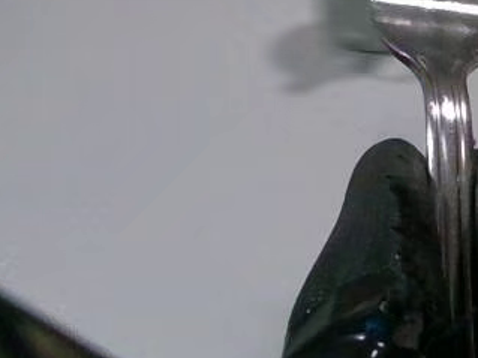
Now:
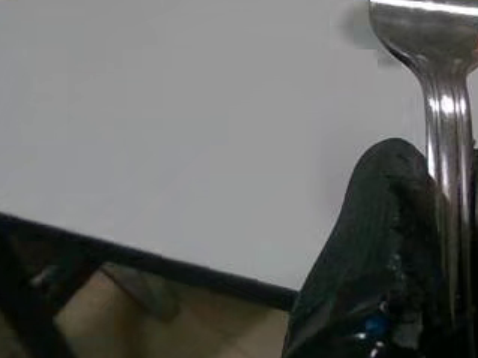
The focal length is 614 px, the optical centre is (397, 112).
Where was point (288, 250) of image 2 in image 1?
[106, 298]
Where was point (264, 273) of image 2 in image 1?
[69, 321]
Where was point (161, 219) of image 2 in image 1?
[4, 241]
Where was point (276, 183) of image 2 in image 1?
[134, 217]
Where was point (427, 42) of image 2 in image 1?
moved
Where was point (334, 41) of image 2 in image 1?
[273, 63]
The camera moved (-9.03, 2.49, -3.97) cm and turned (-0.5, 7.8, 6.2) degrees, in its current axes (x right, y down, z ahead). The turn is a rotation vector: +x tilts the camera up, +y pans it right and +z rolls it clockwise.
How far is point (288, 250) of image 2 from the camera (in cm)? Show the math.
Same point in image 1: (106, 298)
Lens distortion: small
Without the rotation = (106, 298) rotated by (0.5, -7.8, -6.2) degrees = (21, 343)
Shift in x = 21 - 288 = -267 px
Pixels from centre = 21 - 397 = -376 px
Depth = (focal length * move right - pixels from centre * move ahead) / shift = (614 * (-9.03) - (-376) * (-3.97)) / (-267) = (-5544.42 - 1492.72) / (-267) = -7037.14 / (-267) = 26.4 cm
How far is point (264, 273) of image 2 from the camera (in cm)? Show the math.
Same point in image 1: (69, 321)
Lens distortion: small
Without the rotation = (69, 321) rotated by (0.5, -7.8, -6.2) degrees = (-19, 374)
Shift in x = -19 - 264 = -283 px
Pixels from centre = -19 - 397 = -416 px
Depth = (focal length * move right - pixels from centre * move ahead) / shift = (614 * (-9.03) - (-416) * (-3.97)) / (-283) = (-5544.42 - 1651.52) / (-283) = -7195.94 / (-283) = 25.4 cm
